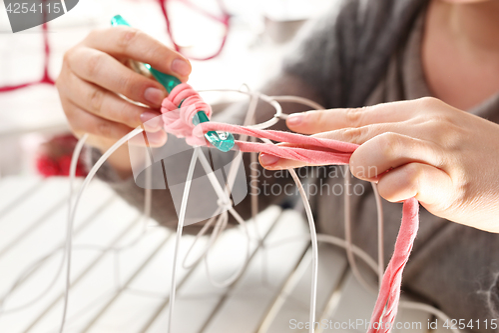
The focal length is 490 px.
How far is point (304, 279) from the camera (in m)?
0.510
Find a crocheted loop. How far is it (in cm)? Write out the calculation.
Pixel: (184, 113)
Endpoints: (180, 84), (188, 143)
Size in pixels = sqrt((188 - 180)**2 + (143 - 84)**2) = 60 px
Real size ~ 4.3 cm
Distance from the camera = focal length * real size / size in pixels = 490 * 4.3 / 60 = 35.1 cm
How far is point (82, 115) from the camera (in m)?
0.463
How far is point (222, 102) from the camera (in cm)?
50.2
